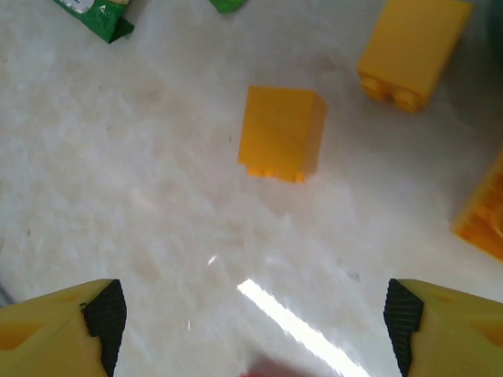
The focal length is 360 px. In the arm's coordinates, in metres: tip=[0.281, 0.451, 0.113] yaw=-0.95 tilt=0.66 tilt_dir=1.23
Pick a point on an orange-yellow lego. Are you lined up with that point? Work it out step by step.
Orange-yellow lego: pixel (502, 221)
Where the gripper would land if it went straight down: (333, 244)
Offset right in the picture ≈ 0.070 m
Offset up in the picture ≈ 0.015 m
Picture right, in the arm's axes = (cos(yaw), sin(yaw)) = (cos(-0.95), sin(-0.95)) = (0.582, -0.813)
Picture up, in the arm's axes = (-sin(yaw), cos(yaw)) = (0.813, 0.582)
Move = offset right × picture right + offset up × picture up = 0.070 × (0.582, -0.813) + 0.015 × (0.813, 0.582) = (0.053, -0.048) m
Goal = tip + move = (0.281, 0.451) + (0.053, -0.048) = (0.334, 0.403) m
Distance to move = √(0.053² + (-0.048)²) = 0.072 m
Lined up (within 0.02 m)? 0.072 ≥ 0.02, so no
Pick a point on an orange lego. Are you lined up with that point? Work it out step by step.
Orange lego: pixel (421, 25)
Where the gripper would land if it went straight down: (333, 244)
Offset right in the picture ≈ 0.045 m
Offset up in the picture ≈ 0.093 m
Picture right, in the arm's axes = (cos(yaw), sin(yaw)) = (cos(-0.95), sin(-0.95)) = (0.582, -0.813)
Picture up, in the arm's axes = (-sin(yaw), cos(yaw)) = (0.813, 0.582)
Move = offset right × picture right + offset up × picture up = 0.045 × (0.582, -0.813) + 0.093 × (0.813, 0.582) = (0.102, 0.018) m
Goal = tip + move = (0.281, 0.451) + (0.102, 0.018) = (0.383, 0.469) m
Distance to move = √(0.102² + 0.018²) = 0.104 m
Lined up (within 0.02 m)? 0.104 ≥ 0.02, so no
